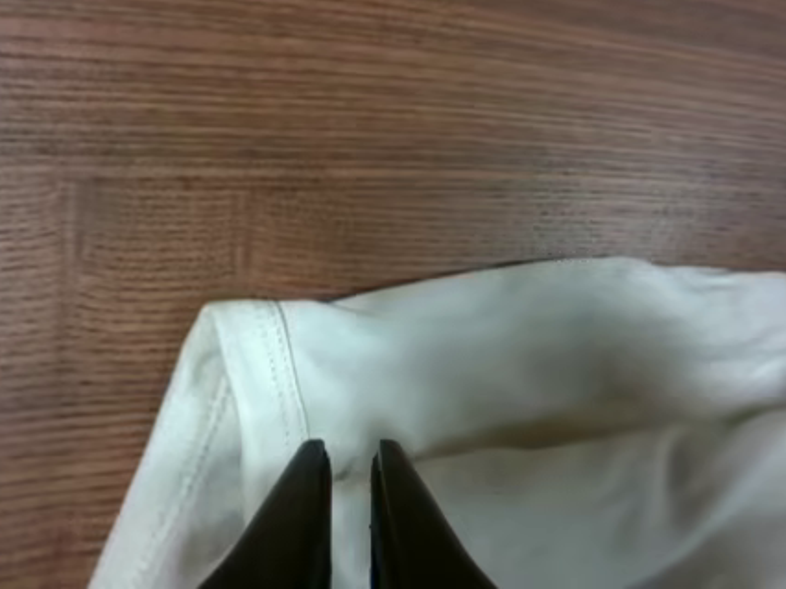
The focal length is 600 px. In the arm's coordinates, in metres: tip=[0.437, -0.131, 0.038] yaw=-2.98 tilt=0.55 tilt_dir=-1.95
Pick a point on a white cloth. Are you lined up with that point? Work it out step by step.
White cloth: at (665, 423)
Going straight down, the gripper lands at: (297, 410)
Error right in the image ≈ 0.107 m
Error up in the image ≈ -0.012 m
Image right, in the arm's axes = (cos(yaw), sin(yaw)) = (cos(-2.98), sin(-2.98)) = (-0.987, -0.161)
Image up, in the arm's axes = (-sin(yaw), cos(yaw)) = (0.161, -0.987)
Move = error right · image right + error up · image up = 0.107 · (-0.987, -0.161) + (-0.012) · (0.161, -0.987) = (-0.108, -0.005) m
Target = tip + move = (0.437, -0.131) + (-0.108, -0.005) = (0.329, -0.136) m
Distance to move = √((-0.108)² + (-0.005)²) = 0.108 m
Lined up (within 0.02 m)? 0.108 ≥ 0.02, so no
